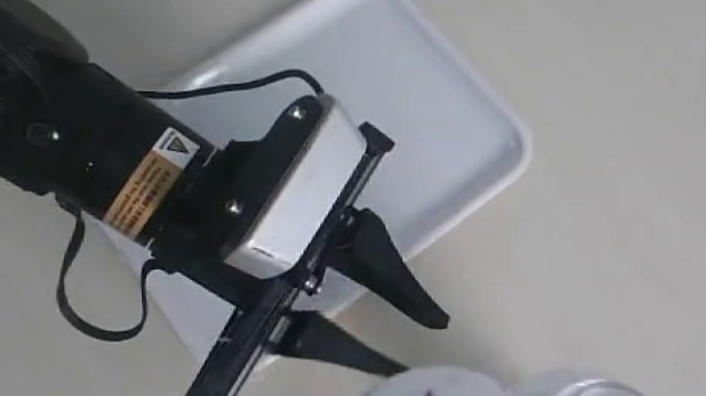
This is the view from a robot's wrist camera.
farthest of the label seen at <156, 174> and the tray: the tray
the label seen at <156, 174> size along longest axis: 46 mm
